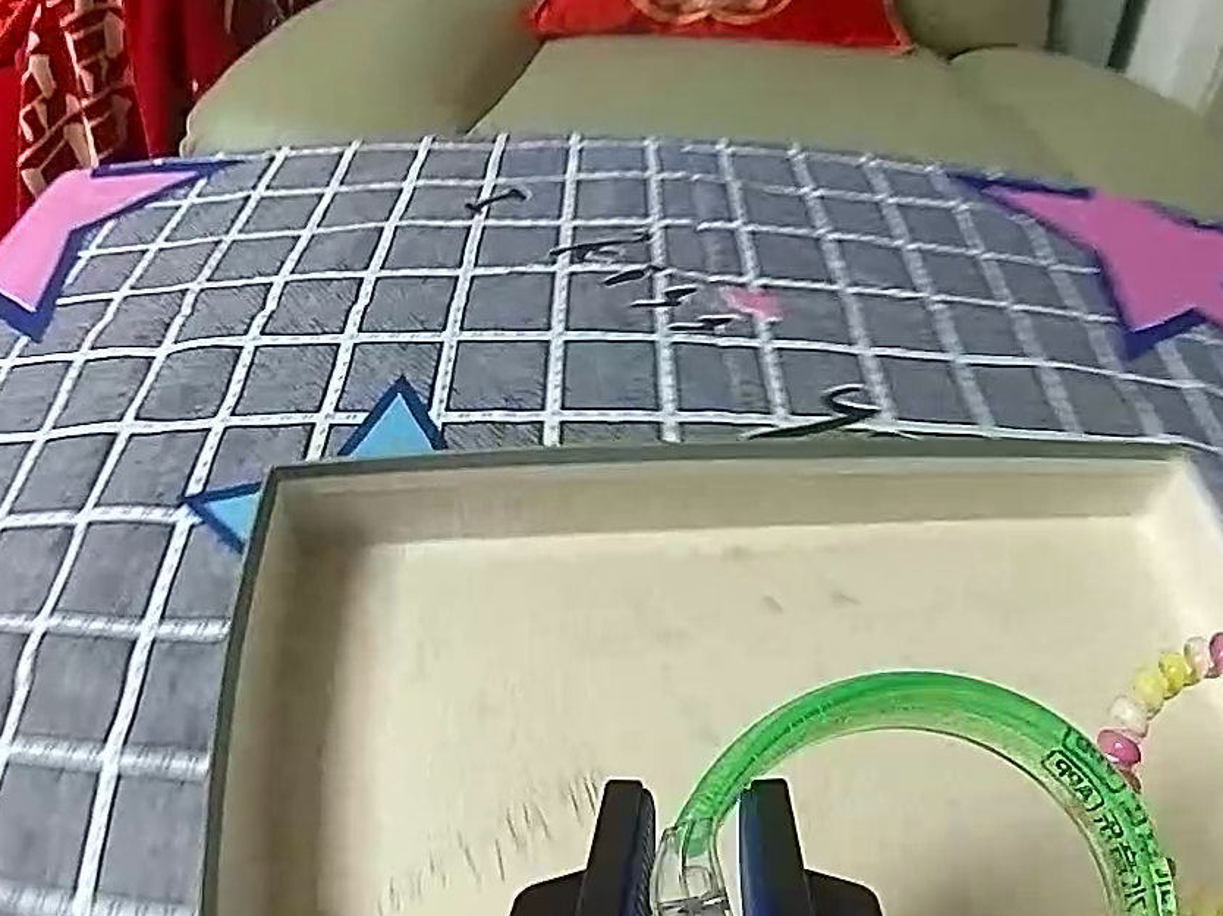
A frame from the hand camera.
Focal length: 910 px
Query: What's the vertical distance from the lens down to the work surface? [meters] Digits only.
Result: 0.208
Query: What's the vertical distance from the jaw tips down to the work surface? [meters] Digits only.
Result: 0.084
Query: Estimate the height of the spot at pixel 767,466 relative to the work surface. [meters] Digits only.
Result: 0.027
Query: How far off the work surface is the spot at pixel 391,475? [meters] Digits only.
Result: 0.029
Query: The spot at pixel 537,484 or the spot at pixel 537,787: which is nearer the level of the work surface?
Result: spot at pixel 537,787
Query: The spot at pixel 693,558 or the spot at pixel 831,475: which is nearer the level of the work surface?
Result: spot at pixel 693,558
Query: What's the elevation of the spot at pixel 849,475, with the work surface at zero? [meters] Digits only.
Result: 0.023
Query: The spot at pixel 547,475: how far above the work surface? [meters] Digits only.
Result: 0.026
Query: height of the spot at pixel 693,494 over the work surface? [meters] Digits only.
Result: 0.018
